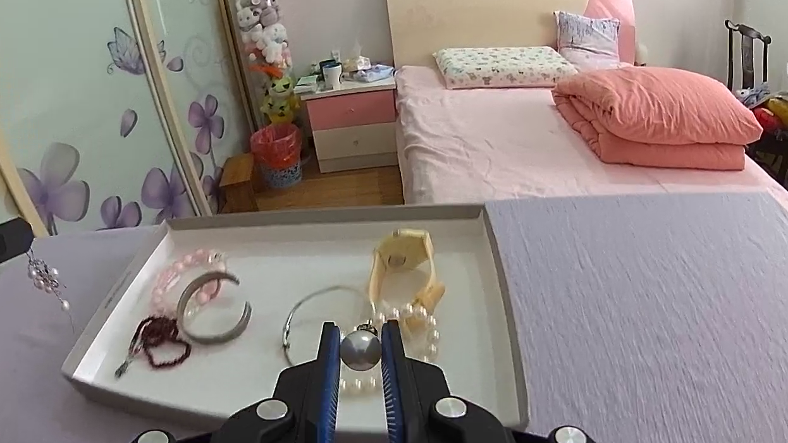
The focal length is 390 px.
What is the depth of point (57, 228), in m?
0.82
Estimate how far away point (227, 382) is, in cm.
25.2
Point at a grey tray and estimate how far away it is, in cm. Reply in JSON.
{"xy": [508, 332], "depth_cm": 23.3}
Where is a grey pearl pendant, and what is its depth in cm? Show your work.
Location: (360, 351)
Edges: (350, 332), (372, 368)
Apparent size = √((372 - 350)² + (368 - 332)²) = 42 px
Real size ≈ 1.4 cm
Distance from the camera = focal length × real size / apparent size = 390 × 1.4 / 42 = 13.0 cm
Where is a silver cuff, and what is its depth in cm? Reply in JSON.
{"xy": [214, 313], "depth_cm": 30.8}
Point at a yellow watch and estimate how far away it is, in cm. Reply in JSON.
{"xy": [400, 263], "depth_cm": 31.5}
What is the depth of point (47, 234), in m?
0.74
